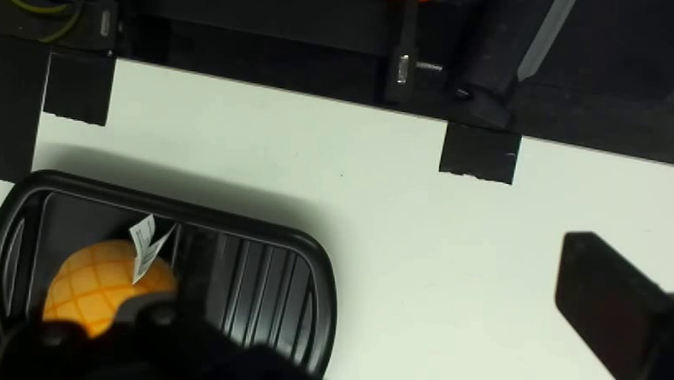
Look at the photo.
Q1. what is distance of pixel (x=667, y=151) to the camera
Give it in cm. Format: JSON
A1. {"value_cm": 117.8}

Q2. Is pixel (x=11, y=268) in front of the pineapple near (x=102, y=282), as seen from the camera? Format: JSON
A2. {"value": false}

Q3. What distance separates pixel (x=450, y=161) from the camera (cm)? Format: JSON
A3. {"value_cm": 45.0}

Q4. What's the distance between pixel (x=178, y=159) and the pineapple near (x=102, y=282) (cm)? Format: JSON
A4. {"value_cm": 10.8}

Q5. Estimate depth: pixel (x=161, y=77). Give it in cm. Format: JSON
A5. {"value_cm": 44.2}

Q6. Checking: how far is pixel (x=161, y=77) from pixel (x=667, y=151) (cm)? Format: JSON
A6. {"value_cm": 101.9}

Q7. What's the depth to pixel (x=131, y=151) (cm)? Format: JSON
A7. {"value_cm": 45.2}

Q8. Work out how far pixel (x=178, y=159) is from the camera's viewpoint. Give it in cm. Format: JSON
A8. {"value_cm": 45.2}

